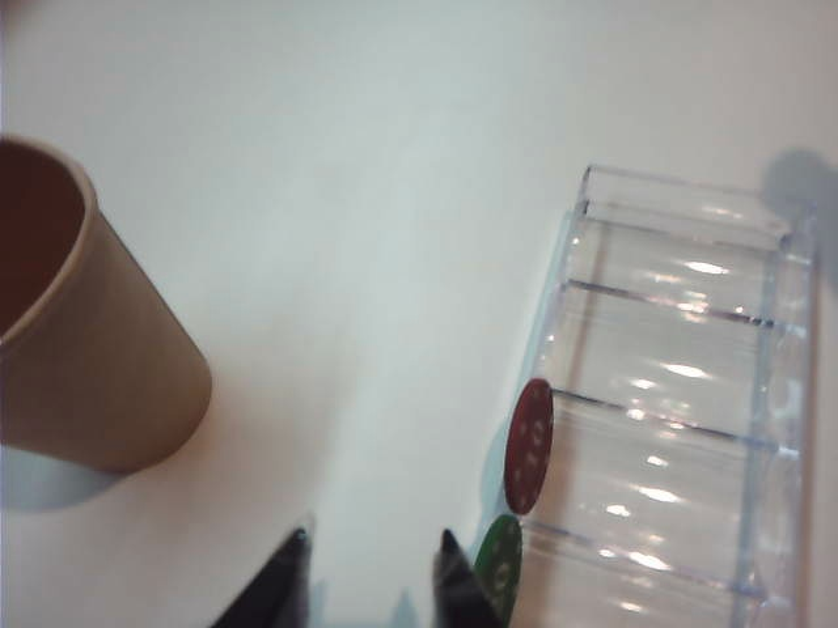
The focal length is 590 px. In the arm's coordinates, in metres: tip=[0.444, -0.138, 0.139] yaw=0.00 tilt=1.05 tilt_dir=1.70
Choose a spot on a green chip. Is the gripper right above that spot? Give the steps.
Green chip: at (498, 563)
Where the gripper would land: (464, 606)
Gap right in the image ≈ 0.013 m
Gap up in the image ≈ 0.007 m
Image right, in the arm's axes = (cos(yaw), sin(yaw)) = (cos(0.00), sin(0.00)) = (1.000, 0.000)
Image up, in the arm's axes = (-sin(yaw), cos(yaw)) = (0.000, 1.000)
Move = gap right × image right + gap up × image up = 0.013 × (1.000, 0.000) + 0.007 × (0.000, 1.000) = (0.013, 0.007) m
Target = tip + move = (0.444, -0.138) + (0.013, 0.007) = (0.457, -0.131) m
Length of the move = √(0.013² + 0.007²) = 0.015 m
Lined up (within 0.02 m)? 0.015 < 0.02, so yes
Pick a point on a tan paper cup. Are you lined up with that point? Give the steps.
Tan paper cup: at (92, 353)
Where the gripper would land: (464, 606)
Gap right in the image ≈ -0.075 m
Gap up in the image ≈ 0.047 m
Image right, in the arm's axes = (cos(yaw), sin(yaw)) = (cos(0.00), sin(0.00)) = (1.000, 0.000)
Image up, in the arm's axes = (-sin(yaw), cos(yaw)) = (0.000, 1.000)
Move = gap right × image right + gap up × image up = -0.075 × (1.000, 0.000) + 0.047 × (0.000, 1.000) = (-0.075, 0.047) m
Target = tip + move = (0.444, -0.138) + (-0.075, 0.047) = (0.369, -0.091) m
Length of the move = √((-0.075)² + 0.047²) = 0.089 m
Lined up (within 0.02 m)? 0.089 ≥ 0.02, so no
